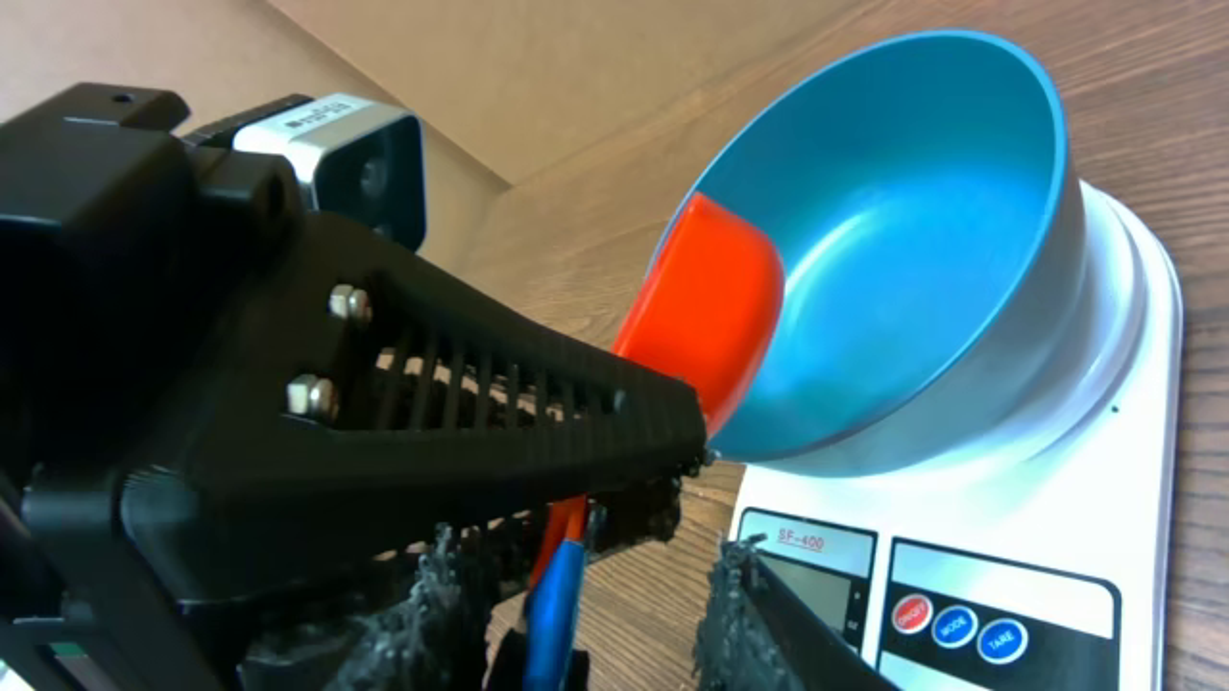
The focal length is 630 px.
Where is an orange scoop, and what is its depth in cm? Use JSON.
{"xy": [705, 308], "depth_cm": 11.7}
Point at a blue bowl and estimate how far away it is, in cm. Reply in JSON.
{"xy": [893, 171], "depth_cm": 26.1}
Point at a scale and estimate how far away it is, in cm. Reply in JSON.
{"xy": [974, 559], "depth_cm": 20.0}
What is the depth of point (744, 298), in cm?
11.8
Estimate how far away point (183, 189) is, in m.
0.09
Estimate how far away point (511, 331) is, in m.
0.11
